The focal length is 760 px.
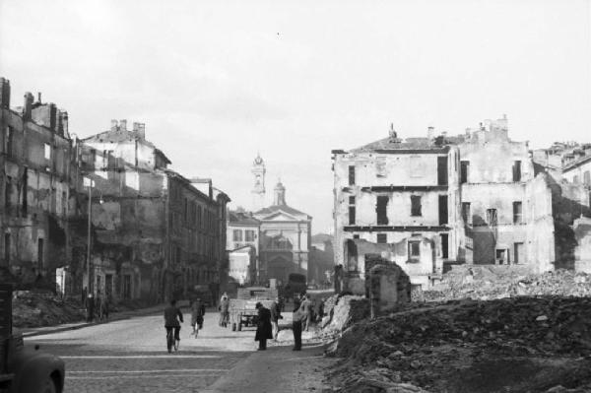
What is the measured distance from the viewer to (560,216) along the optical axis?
2450 inches

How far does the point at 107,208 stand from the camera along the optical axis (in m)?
59.2

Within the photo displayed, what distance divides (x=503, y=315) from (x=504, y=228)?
155 feet

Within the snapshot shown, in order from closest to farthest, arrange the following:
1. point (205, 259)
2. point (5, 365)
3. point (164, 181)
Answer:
point (5, 365), point (164, 181), point (205, 259)

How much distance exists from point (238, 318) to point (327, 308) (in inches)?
358

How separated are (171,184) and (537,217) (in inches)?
1150

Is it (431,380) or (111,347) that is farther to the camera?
(111,347)

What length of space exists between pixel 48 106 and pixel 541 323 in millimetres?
38133

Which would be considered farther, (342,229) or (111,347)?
(342,229)

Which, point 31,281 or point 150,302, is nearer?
point 31,281

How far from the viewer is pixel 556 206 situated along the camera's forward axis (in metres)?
62.7

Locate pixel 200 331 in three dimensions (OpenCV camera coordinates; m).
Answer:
(-3.71, 5.27, 29.73)

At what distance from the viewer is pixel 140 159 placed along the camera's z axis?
60.0m

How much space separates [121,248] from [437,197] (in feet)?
91.0

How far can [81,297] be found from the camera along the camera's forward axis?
41.3 metres

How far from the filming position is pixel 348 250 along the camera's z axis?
59.5m

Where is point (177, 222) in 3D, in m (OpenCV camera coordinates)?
(-9.80, 2.13, 63.41)

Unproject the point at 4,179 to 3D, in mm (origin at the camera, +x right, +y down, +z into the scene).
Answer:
(-15555, -895, 40688)

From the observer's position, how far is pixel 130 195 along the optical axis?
5947cm

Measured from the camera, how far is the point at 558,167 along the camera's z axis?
70.8 m

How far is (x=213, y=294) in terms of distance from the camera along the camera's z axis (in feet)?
196

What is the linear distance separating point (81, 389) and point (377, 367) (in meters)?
5.30

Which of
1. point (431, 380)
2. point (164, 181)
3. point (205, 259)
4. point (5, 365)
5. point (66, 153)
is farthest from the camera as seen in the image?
point (205, 259)
